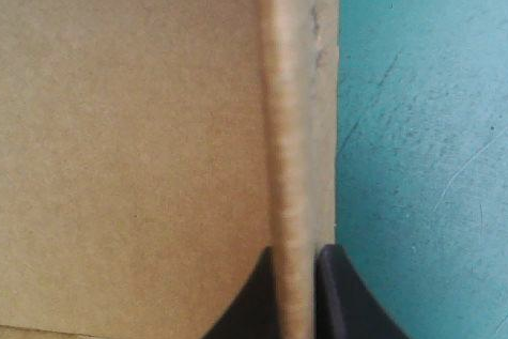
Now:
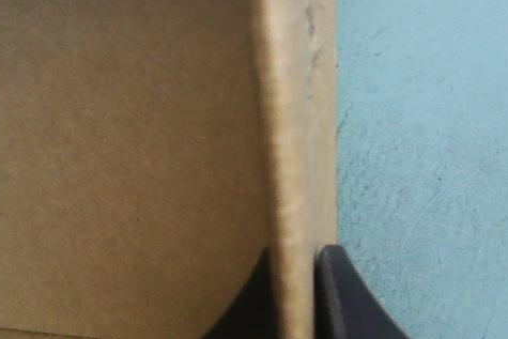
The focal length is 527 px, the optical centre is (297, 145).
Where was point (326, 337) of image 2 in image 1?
on the gripper
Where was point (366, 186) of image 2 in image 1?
[409, 132]
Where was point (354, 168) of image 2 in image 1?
[399, 113]
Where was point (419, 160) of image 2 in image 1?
[471, 108]
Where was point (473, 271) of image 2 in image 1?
out of view
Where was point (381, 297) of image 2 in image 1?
[413, 245]
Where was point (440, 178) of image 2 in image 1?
[492, 127]
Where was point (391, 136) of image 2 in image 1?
[443, 81]
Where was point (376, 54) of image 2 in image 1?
out of view
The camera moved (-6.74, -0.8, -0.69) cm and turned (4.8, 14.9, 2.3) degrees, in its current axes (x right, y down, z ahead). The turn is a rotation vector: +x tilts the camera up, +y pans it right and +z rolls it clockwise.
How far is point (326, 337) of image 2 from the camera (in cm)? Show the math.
Match in image 1: it moves with the camera, so can't triangulate
Depth: about 9.0 cm
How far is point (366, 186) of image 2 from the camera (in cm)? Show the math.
Match in image 1: (409, 132)
Lens distortion: small
Corrected for the turn = (409, 132) rotated by (-4.8, -14.9, -2.3) degrees = (271, 175)
Shift in x = 271 - 366 = -95 px
Pixels from centre = 271 - 297 = -26 px
Depth = (focal length * move right - pixels from centre * move ahead) / shift = (527 * (-6.74) - (-26) * (-0.69)) / (-95) = (-3551.98 - 17.94) / (-95) = -3569.92 / (-95) = 37.6 cm
